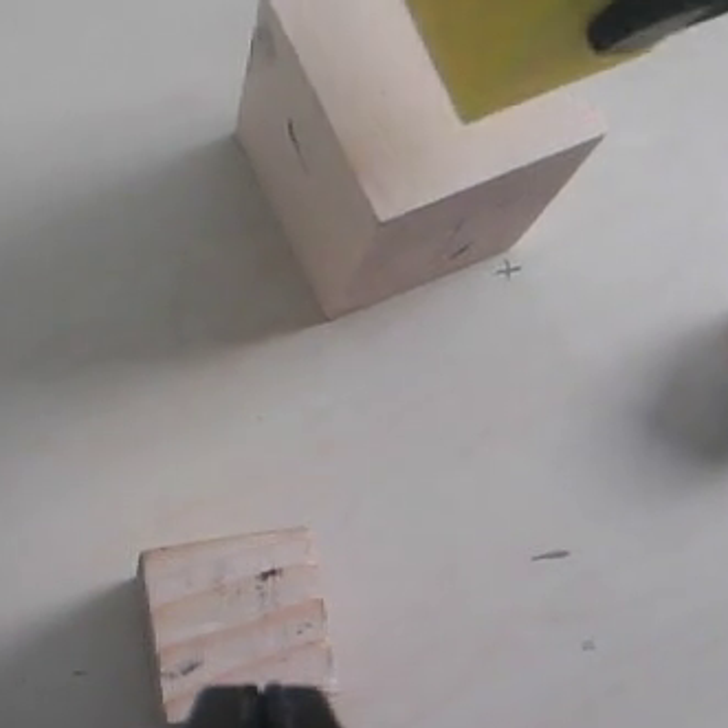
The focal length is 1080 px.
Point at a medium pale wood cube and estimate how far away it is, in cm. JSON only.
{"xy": [236, 614], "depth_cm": 30.4}
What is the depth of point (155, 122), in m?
0.391
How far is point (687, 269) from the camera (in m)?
0.405
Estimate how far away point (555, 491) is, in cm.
37.7
